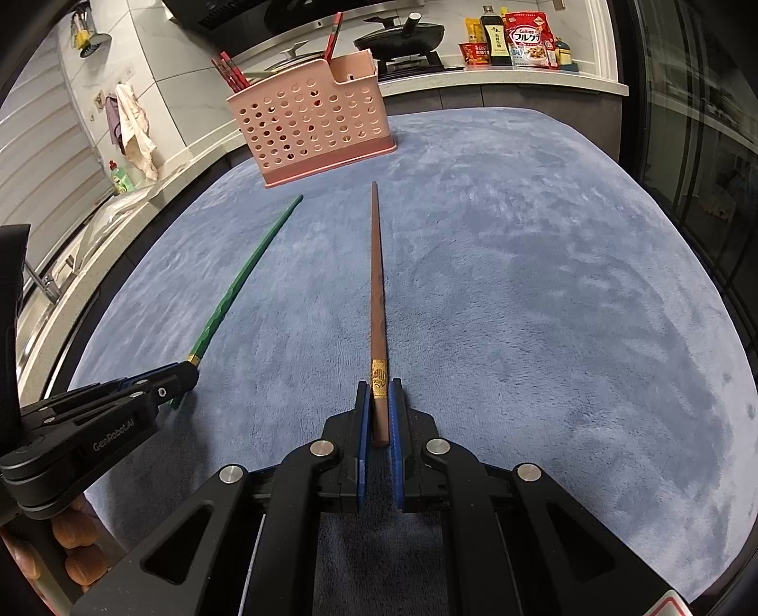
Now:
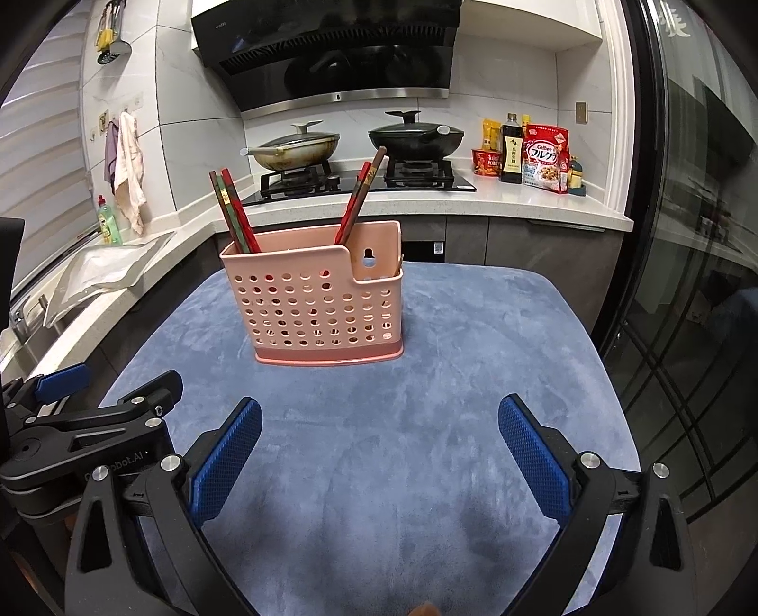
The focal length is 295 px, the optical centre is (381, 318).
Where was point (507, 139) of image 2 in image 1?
[488, 27]
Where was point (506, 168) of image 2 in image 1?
[493, 53]
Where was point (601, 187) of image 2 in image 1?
[591, 62]
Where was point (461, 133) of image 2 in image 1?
[441, 27]
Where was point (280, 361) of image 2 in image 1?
[286, 179]
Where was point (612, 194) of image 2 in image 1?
[602, 66]
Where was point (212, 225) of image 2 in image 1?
[222, 146]
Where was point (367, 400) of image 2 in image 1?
[363, 173]
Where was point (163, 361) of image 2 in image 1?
[183, 225]
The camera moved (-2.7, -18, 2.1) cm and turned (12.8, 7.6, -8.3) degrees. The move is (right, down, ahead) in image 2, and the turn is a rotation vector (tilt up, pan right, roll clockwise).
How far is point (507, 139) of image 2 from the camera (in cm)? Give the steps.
In image 1: (488, 27)
Lens distortion: too large to triangulate
Estimated depth ≈ 82.3 cm
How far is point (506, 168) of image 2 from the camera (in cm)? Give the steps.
In image 1: (493, 53)
Lens distortion: too large to triangulate
Estimated depth ≈ 89.2 cm
